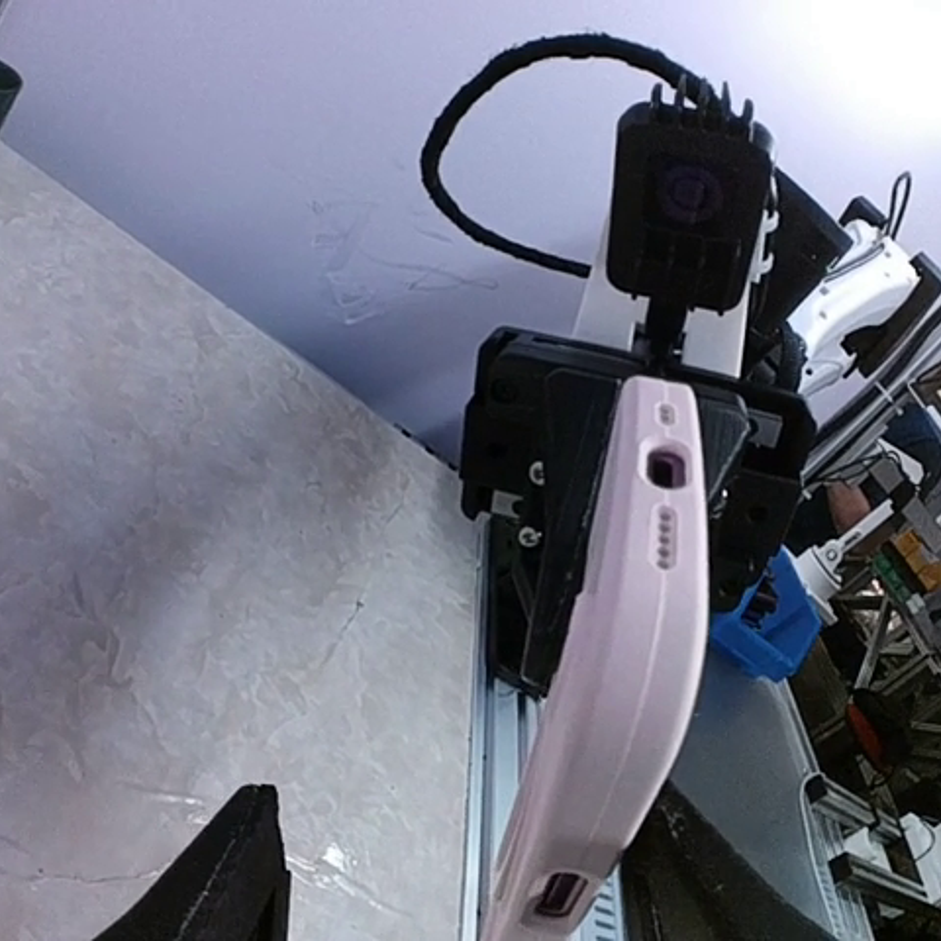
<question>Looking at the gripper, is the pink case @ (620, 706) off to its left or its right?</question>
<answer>Easy: right.</answer>
